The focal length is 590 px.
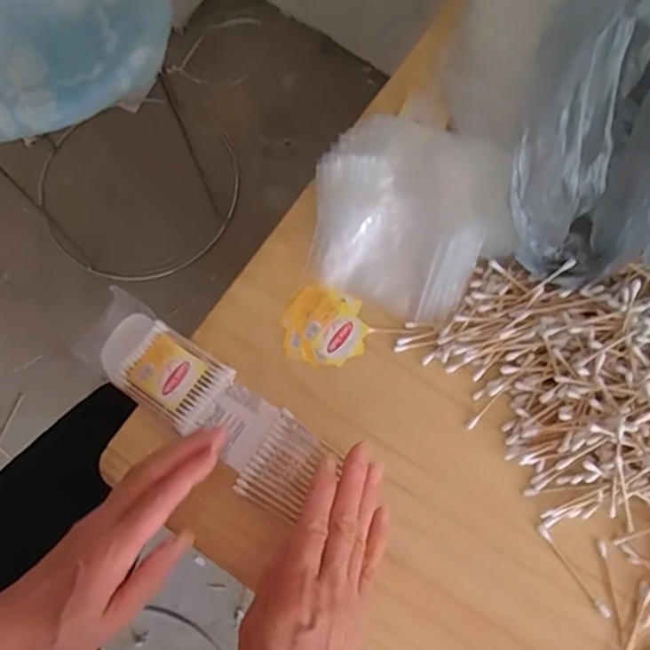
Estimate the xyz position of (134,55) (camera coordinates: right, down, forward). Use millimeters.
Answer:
(-194, -275, 601)

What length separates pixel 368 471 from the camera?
37.9 centimetres

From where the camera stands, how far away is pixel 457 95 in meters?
0.455

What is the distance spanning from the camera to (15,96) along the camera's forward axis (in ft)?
1.922

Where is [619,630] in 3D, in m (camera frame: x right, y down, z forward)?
(0.198, 0.205, 0.397)

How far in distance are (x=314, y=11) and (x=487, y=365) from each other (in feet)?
3.051

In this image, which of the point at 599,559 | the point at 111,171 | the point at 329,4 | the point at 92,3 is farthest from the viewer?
the point at 329,4

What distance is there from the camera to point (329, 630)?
33.7 centimetres

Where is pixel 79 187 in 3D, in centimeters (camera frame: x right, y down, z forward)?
(-40.6, -22.7, 97.6)

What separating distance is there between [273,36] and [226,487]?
88.2 centimetres

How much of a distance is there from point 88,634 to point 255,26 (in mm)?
1002

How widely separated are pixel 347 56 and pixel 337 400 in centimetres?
87.1

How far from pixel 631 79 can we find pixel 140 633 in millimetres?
874

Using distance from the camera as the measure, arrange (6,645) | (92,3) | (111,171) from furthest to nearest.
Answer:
(111,171), (92,3), (6,645)

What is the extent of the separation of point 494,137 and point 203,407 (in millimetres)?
285

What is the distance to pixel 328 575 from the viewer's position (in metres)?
0.346

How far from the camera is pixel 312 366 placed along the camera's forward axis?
44.5 centimetres

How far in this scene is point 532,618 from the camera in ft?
1.303

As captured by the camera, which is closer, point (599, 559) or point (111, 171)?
point (599, 559)

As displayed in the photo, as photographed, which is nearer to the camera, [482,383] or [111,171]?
[482,383]

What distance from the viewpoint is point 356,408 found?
43.6 cm

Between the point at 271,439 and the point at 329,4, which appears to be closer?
the point at 271,439

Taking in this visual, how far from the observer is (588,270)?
0.428 m
